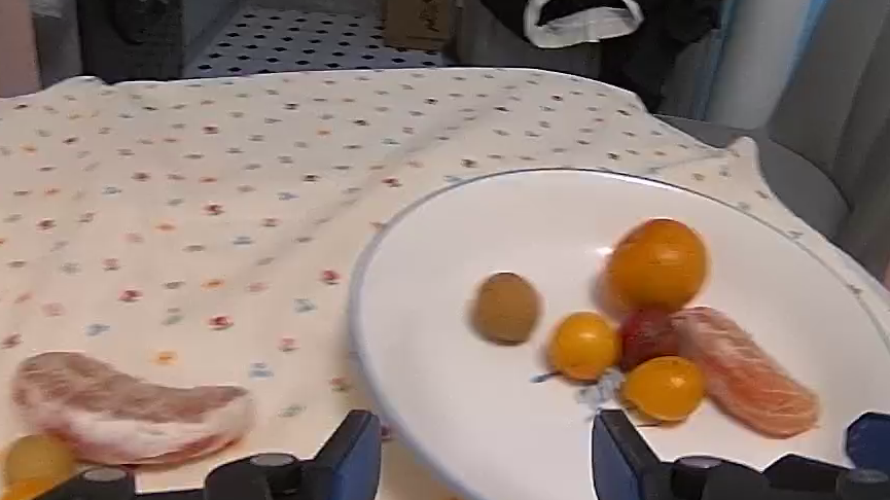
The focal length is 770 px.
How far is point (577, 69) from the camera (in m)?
1.24
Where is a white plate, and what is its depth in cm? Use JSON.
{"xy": [499, 433], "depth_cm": 25.9}
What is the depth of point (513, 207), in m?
0.33
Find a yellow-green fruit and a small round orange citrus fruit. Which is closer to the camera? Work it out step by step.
Yellow-green fruit: pixel (42, 457), depth ≈ 19.8 cm
Small round orange citrus fruit: pixel (660, 266), depth ≈ 29.7 cm
Comparison: 19.8 < 29.7
Closer: yellow-green fruit
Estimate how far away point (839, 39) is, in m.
1.11
